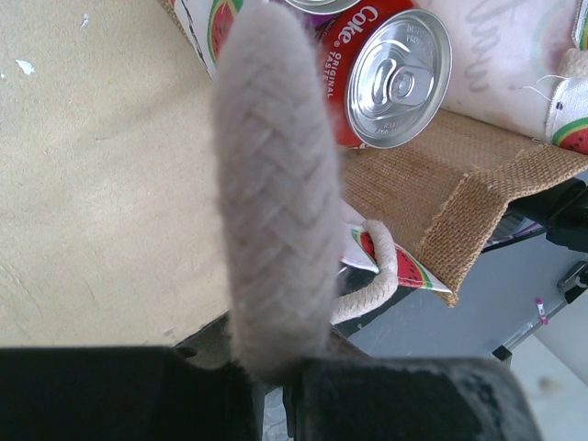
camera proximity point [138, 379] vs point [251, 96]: Point [138, 379]
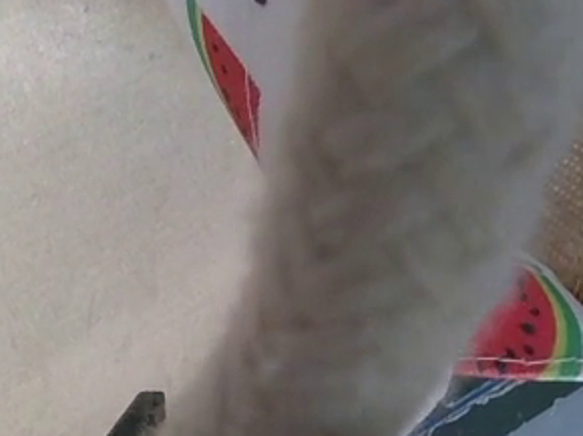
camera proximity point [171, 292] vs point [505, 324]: Point [505, 324]
